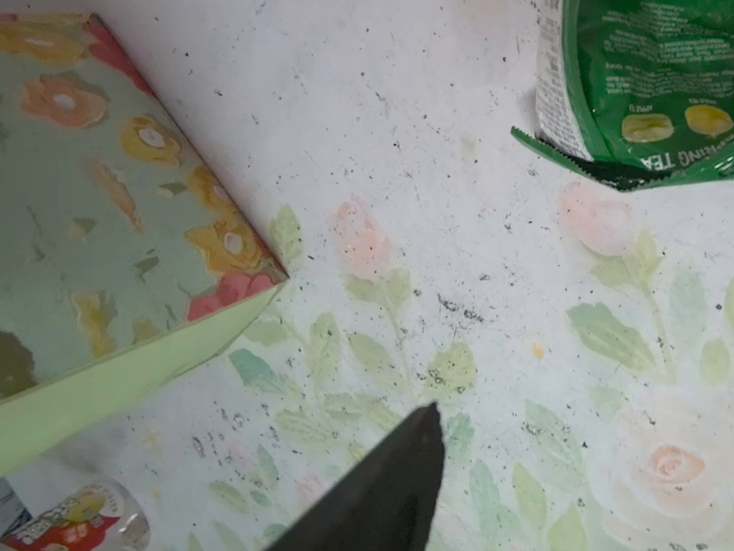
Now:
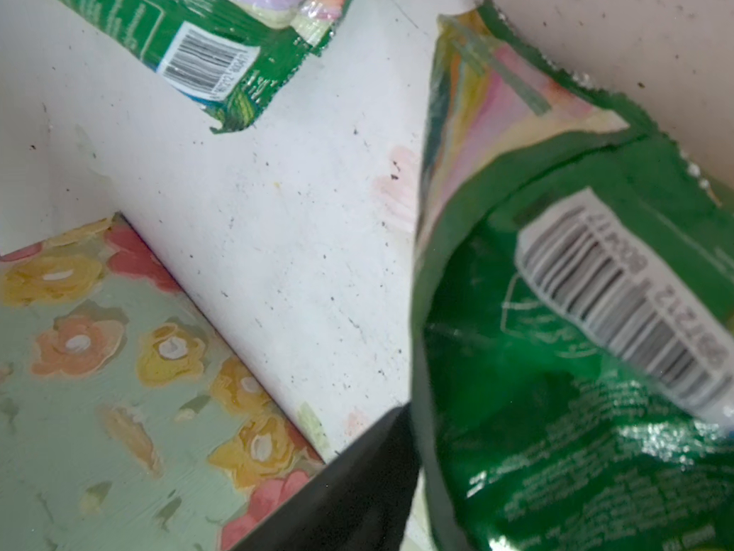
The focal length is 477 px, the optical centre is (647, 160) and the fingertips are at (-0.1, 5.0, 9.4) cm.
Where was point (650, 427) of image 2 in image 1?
[680, 43]
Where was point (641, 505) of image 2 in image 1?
[674, 82]
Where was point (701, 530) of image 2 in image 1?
[708, 100]
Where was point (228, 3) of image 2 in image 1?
out of view
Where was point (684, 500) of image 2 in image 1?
[698, 86]
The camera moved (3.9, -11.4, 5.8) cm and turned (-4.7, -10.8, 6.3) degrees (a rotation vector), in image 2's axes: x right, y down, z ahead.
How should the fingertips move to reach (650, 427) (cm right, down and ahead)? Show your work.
In image 1: (680, 43)
Lens distortion: small
Without the rotation = (680, 43) rotated by (4.7, 10.8, -6.3) degrees = (758, -12)
Parallax in y = -12 - 427 = -439 px
Pixels from centre = -12 - 160 = -172 px
Depth = (focal length × move down - pixels from centre × move ahead) / parallax = (477 × (-11.4) - (-172) × 5.8) / (-439) = (-5437.8 - (-997.6)) / (-439) = -4440.2 / (-439) = 10.1 cm
Right of the camera ≈ 0.1 cm
Down from the camera ≈ 5.3 cm
From the fingertips = (right, down, depth) - fingertips = (0.1, 5.3, 10.1) - (-0.1, 5.0, 9.4) = (0.2, 0.3, 0.7) cm
Would the fingertips close on that exact spot? yes
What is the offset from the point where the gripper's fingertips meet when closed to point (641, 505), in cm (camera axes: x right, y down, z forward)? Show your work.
In image 1: (674, 82)
Lens distortion: small
Without the rotation = (674, 82) rotated by (4.7, 10.8, -6.3) degrees = (756, 31)
Parallax in y = 31 - 505 = -474 px
Pixels from centre = 31 - 160 = -129 px
Depth = (focal length × move down - pixels from centre × move ahead) / parallax = (477 × (-11.4) - (-129) × 5.8) / (-474) = (-5437.8 - (-748.2)) / (-474) = -4689.6 / (-474) = 9.9 cm
Right of the camera ≈ -0.1 cm
Down from the camera ≈ 6.7 cm
From the fingertips = (right, down, depth) - fingertips = (-0.1, 6.7, 9.9) - (-0.1, 5.0, 9.4) = (0.0, 1.7, 0.5) cm
Would the fingertips close on that exact spot? maybe
